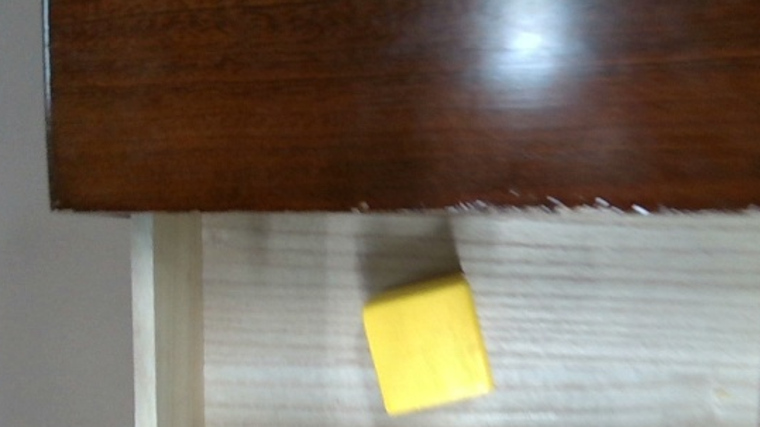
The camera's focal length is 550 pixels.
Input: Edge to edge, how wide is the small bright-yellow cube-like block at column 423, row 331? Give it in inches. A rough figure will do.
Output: Best guess: 2 inches.
